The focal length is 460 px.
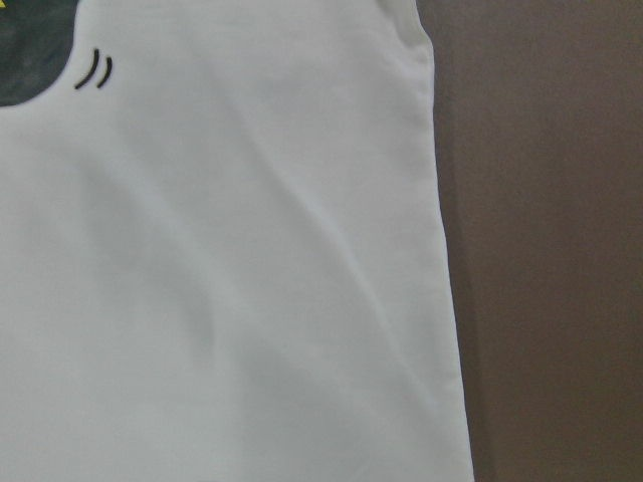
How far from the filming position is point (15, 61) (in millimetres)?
219

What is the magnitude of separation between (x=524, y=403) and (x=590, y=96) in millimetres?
136

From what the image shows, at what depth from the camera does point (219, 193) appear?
20.8cm

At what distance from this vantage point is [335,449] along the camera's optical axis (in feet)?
0.64

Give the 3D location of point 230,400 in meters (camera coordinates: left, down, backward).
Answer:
(0.040, 0.069, -0.200)

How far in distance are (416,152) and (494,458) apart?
0.438ft

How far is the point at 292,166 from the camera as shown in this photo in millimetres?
208

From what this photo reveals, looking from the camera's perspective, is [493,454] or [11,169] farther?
[11,169]

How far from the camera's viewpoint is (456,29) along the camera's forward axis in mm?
211

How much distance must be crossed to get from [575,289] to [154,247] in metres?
0.18

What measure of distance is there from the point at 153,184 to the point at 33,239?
0.06 meters

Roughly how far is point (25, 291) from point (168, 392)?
79 millimetres

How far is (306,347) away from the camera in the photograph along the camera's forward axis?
20.0 cm

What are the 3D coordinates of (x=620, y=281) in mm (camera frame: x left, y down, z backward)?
(-126, 18, -196)

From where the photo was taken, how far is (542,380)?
0.638ft

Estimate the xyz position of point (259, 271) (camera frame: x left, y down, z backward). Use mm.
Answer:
(28, 14, -204)

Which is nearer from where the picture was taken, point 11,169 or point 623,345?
point 623,345

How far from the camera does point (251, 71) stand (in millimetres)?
212

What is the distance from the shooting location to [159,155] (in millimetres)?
211

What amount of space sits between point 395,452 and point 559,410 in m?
0.07
